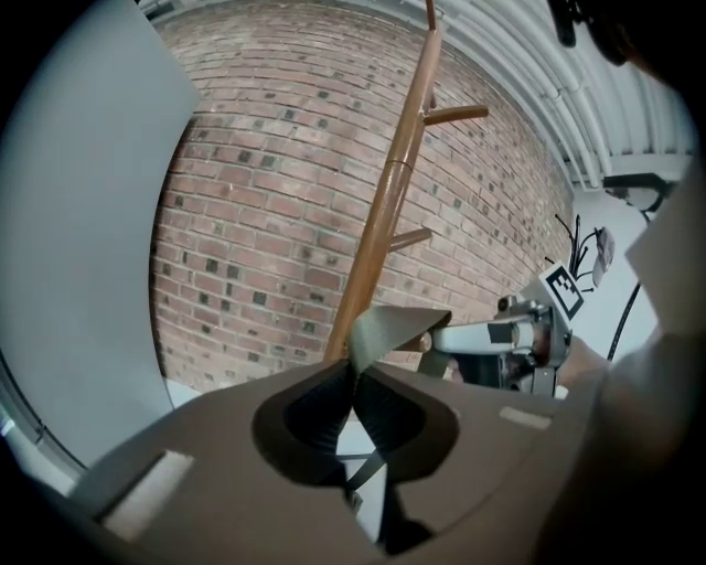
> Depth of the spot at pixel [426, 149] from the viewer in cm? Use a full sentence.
The distance from the camera to the spot at pixel [426, 149] is 46.3cm.
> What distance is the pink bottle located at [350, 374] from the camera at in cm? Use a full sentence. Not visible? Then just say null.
null
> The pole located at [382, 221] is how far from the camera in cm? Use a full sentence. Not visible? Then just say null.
From where the picture was taken, the pole located at [382, 221] is about 15.7cm away.
